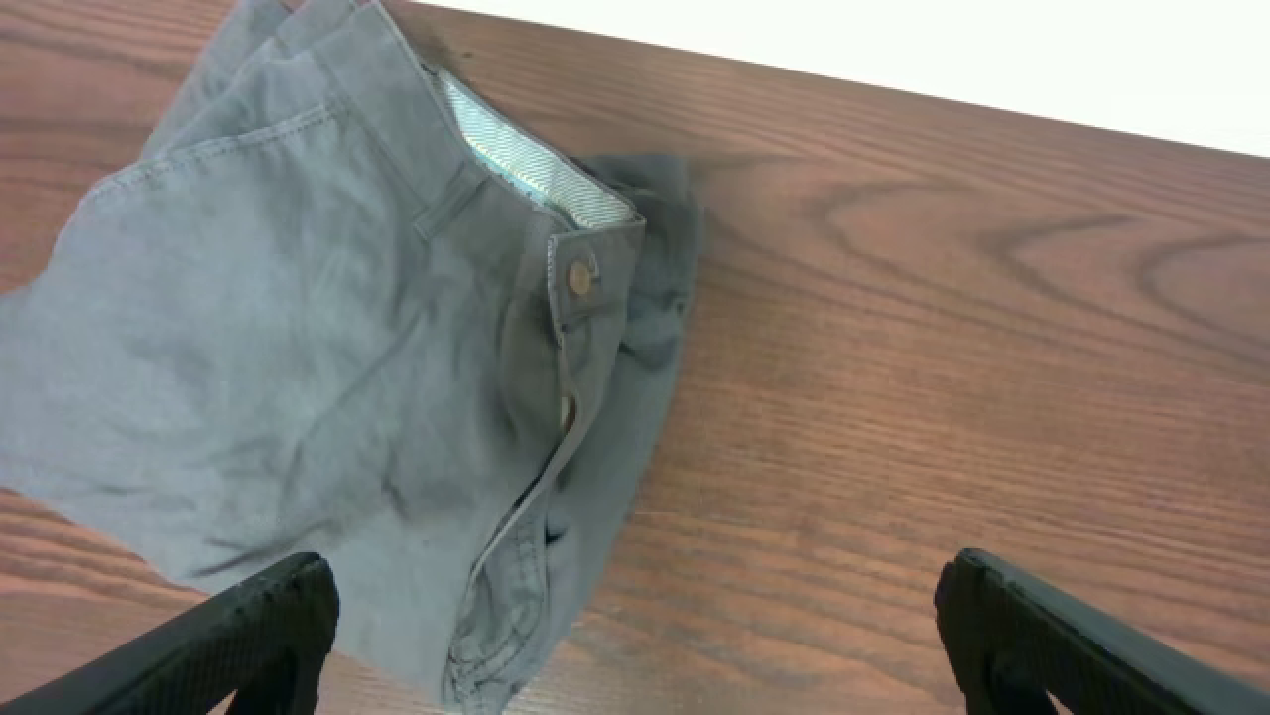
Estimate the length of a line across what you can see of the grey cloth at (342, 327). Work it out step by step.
Physical span ≈ 24.9 cm
Endpoints: (90, 195), (637, 481)
Span in the image = sqrt((637 - 90)^2 + (481 - 195)^2) = 617 px
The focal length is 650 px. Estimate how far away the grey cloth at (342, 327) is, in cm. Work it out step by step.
Distance = focal length * physical span / span in the image = 650 * 24.9 / 617 = 26.2 cm
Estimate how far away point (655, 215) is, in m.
0.335
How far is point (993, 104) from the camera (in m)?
0.413
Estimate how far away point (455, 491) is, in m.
0.256
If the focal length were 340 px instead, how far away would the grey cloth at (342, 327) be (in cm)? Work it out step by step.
Distance = focal length * physical span / span in the image = 340 * 24.9 / 617 = 13.7 cm
